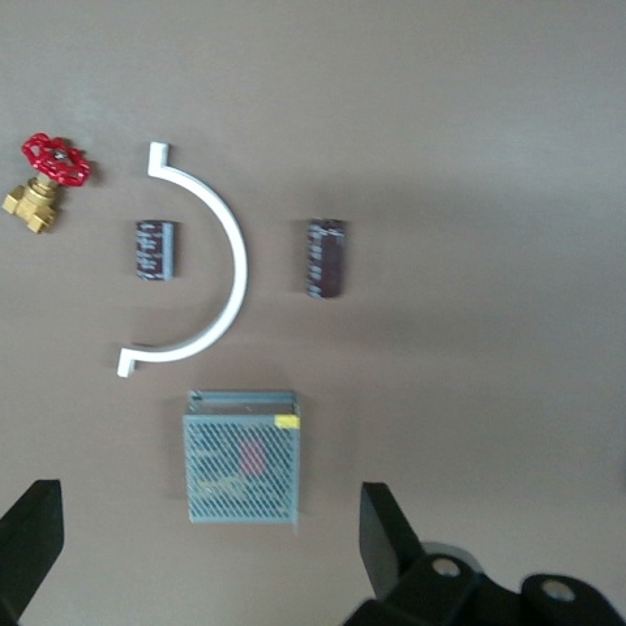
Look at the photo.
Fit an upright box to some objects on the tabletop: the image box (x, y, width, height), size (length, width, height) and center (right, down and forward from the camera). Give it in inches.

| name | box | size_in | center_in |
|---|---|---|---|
| brass valve | [3, 133, 87, 100] | [2.8, 1.8, 1.9] | [-8.2, -4.0, 14.6] |
| black cylindrical capacitor | [137, 220, 38, 60] | [1.8, 1.0, 1.1] | [-5.0, -2.1, 15.9] |
| blue metal mesh box | [184, 391, 116, 133] | [4.5, 3.9, 1.6] | [-2.5, 5.1, 18.0] |

